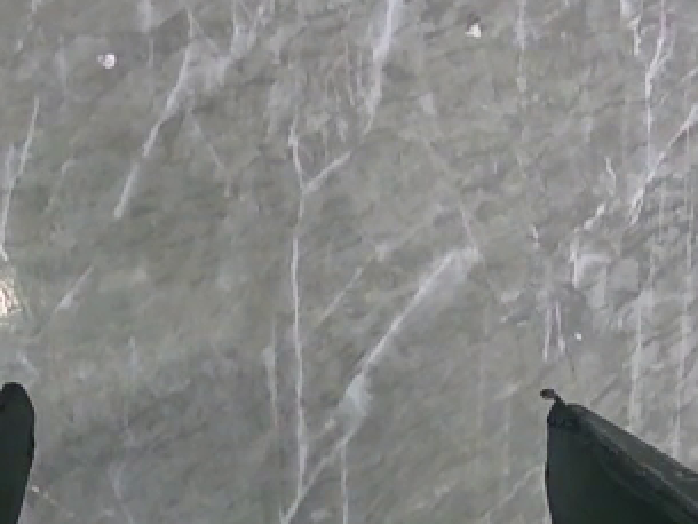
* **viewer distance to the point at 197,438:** 37.5 cm
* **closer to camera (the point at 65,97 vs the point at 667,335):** the point at 65,97
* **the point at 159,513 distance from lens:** 36.5 cm
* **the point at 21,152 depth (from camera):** 36.3 cm
